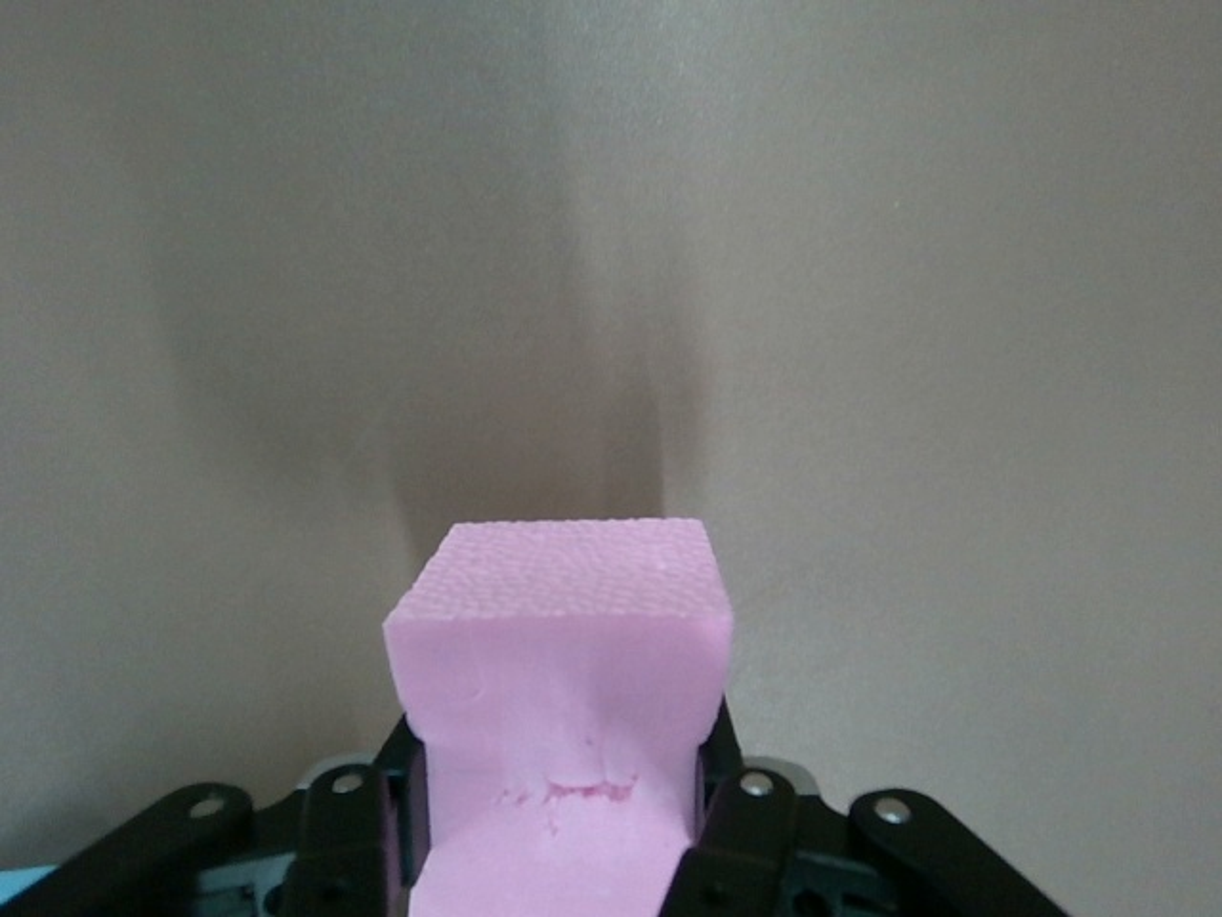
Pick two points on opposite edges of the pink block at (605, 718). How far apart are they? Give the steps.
Real size ≈ 5.1 cm
Opposite edges: (409, 718), (713, 718)
Apparent size = 713 − 409 = 304 px
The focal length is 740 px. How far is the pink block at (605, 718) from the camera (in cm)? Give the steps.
Distance from the camera = focal length × real size ÷ apparent size = 740 × 5.1 ÷ 304 = 12.4 cm
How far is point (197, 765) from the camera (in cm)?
22.2
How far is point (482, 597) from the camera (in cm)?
12.7
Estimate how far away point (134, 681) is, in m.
0.217
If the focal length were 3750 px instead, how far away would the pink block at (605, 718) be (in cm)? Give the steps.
Distance from the camera = focal length × real size ÷ apparent size = 3750 × 5.1 ÷ 304 = 62.9 cm
